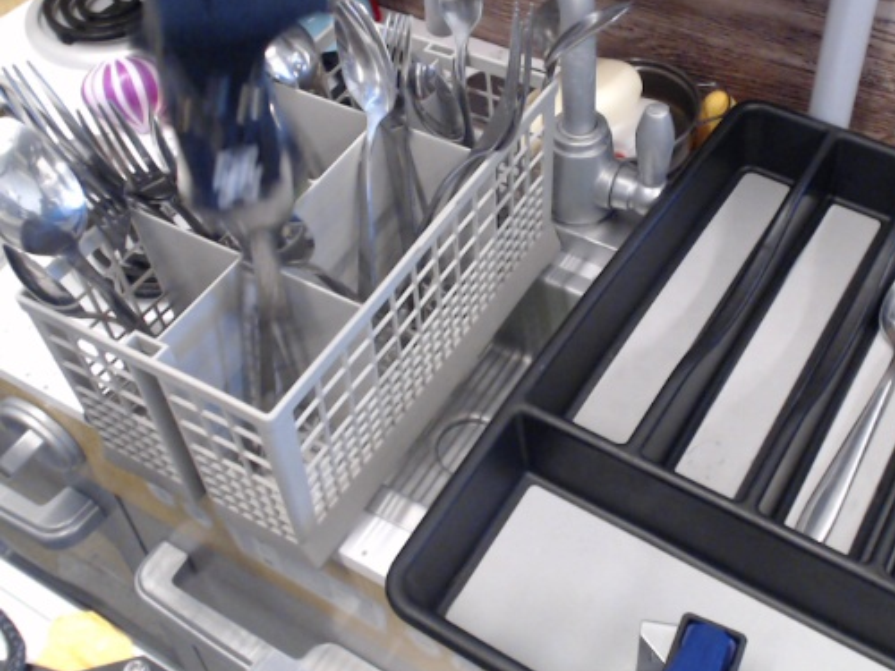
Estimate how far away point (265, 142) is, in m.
0.320
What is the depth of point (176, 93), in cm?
29.7
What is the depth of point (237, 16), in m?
0.295
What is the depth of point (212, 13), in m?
0.291
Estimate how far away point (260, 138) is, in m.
0.328
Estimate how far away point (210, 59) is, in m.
0.283
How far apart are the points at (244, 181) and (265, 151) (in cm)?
3.8
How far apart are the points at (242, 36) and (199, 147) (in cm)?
3.9
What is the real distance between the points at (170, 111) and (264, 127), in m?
0.026
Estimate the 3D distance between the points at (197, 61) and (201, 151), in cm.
4.7
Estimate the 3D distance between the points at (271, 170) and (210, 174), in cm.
1.8
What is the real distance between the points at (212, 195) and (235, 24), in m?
0.060
